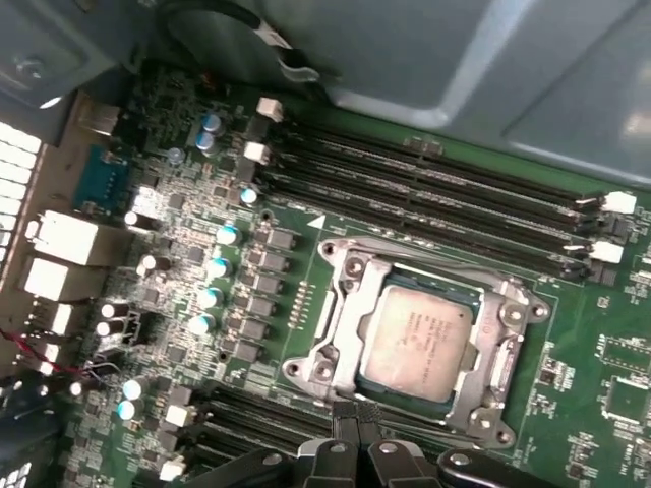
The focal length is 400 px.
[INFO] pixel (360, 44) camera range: 13.9 cm
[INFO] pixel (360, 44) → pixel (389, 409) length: 14.4 cm
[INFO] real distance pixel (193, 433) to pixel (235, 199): 10.4 cm
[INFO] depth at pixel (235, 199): 18.3 cm
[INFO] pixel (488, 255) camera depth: 17.4 cm
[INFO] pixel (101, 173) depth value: 18.3 cm
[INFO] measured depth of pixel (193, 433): 17.1 cm
